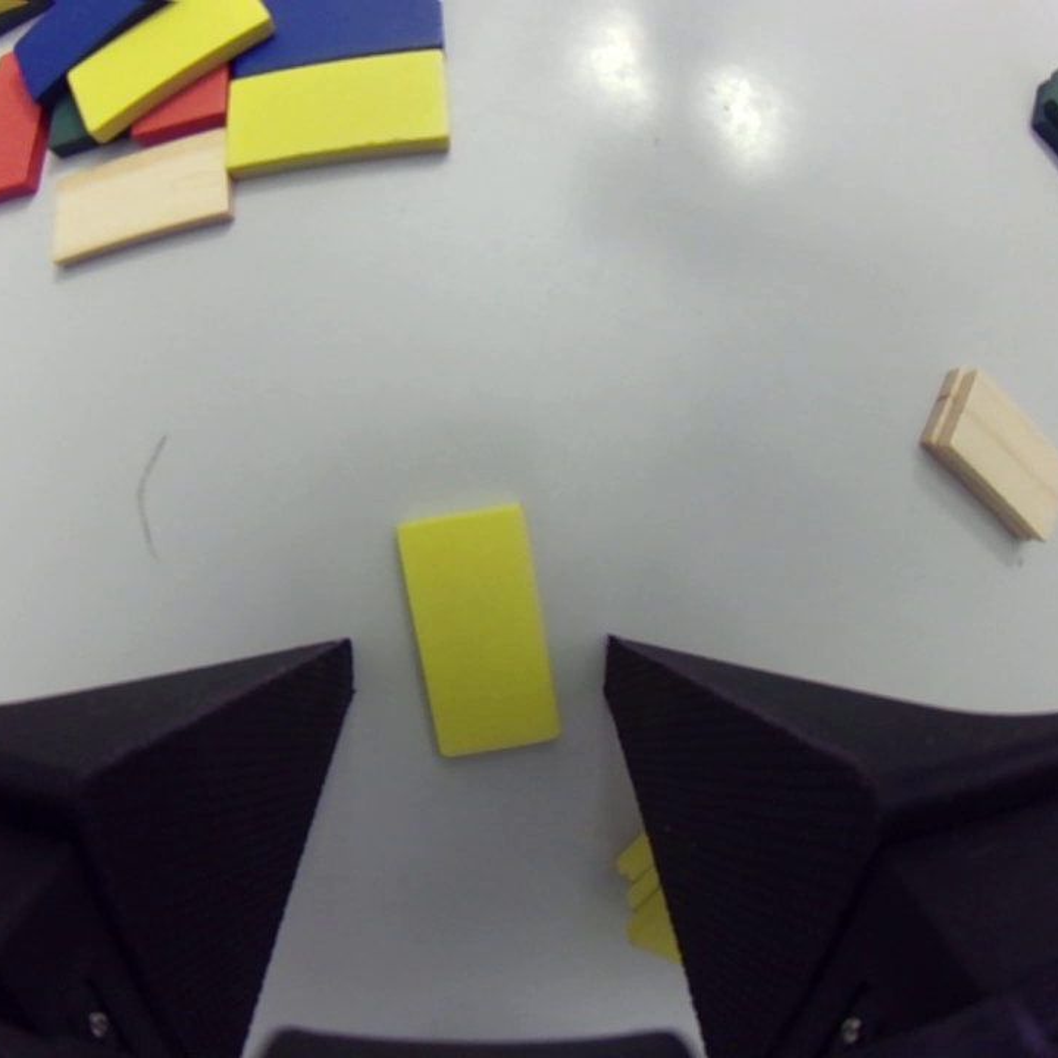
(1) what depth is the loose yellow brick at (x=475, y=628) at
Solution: 4.4 inches
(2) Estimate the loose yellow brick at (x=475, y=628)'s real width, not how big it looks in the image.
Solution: 0.8 inches
